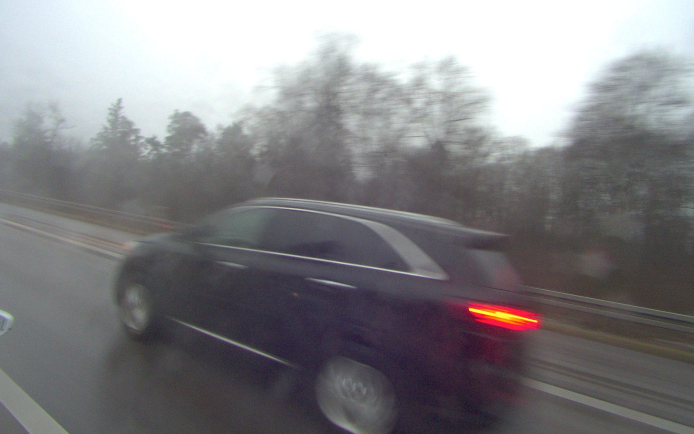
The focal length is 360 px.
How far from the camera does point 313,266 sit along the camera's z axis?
11.1 ft

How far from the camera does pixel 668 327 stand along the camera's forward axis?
22.3ft

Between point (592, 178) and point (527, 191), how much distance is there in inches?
1665

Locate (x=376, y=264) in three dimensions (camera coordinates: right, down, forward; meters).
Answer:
(0.23, 0.31, 2.99)

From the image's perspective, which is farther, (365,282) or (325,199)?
(325,199)

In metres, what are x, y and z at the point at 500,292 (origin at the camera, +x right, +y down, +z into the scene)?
(0.89, 0.37, 2.08)

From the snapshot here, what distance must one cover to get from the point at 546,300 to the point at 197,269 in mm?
3065

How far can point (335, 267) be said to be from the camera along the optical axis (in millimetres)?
2980

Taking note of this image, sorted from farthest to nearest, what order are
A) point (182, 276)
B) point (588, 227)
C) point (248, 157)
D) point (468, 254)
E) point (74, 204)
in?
point (74, 204)
point (248, 157)
point (588, 227)
point (182, 276)
point (468, 254)

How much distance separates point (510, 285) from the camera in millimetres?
2262

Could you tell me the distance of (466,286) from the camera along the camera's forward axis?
2.30 metres

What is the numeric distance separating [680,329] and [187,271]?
8.60 m

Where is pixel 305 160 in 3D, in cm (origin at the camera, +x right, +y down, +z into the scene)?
(-282, -416, 2342)

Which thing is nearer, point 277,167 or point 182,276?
point 182,276

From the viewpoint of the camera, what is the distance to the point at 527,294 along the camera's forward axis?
6.90 feet

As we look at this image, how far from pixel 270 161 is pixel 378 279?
21.6 m

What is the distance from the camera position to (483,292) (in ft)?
7.46

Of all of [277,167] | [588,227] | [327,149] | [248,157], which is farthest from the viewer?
[327,149]

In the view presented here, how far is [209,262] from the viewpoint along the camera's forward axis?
3154 mm

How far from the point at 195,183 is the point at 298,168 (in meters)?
6.07

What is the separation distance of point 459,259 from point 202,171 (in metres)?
20.6

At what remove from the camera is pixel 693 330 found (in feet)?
21.8

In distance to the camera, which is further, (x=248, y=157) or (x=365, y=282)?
(x=248, y=157)
